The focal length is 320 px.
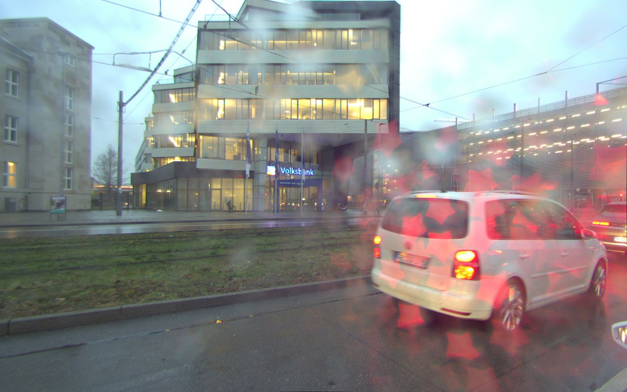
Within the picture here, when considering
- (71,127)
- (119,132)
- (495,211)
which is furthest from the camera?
(71,127)

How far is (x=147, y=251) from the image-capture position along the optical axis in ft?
26.9

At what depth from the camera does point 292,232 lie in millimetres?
13096

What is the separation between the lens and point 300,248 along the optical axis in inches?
342

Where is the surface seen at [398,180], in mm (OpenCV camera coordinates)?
(8406, -1778, 32722)

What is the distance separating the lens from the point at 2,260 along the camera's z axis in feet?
22.6

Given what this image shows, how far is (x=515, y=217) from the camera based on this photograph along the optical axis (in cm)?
393

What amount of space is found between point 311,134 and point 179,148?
27.8m

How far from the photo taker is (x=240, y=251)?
8.27 meters

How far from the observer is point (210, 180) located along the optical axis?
38.2 meters

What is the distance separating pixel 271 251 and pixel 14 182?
29298 mm

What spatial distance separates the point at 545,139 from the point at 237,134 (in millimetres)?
74943

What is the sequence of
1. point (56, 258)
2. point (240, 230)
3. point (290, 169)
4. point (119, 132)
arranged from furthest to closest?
point (290, 169)
point (119, 132)
point (240, 230)
point (56, 258)

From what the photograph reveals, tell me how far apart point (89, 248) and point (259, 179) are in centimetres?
2738

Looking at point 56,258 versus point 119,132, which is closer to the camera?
point 56,258

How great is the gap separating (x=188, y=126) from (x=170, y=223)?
4069 centimetres

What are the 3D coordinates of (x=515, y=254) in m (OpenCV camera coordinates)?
(2.33, 0.63, 3.74)

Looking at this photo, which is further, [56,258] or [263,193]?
[263,193]

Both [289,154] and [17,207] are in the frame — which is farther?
[289,154]

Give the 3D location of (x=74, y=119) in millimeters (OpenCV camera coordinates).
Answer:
(-22257, -7001, 29651)

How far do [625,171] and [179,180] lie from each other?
40.0 meters

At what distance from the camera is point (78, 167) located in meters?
30.2

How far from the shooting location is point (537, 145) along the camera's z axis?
246 feet
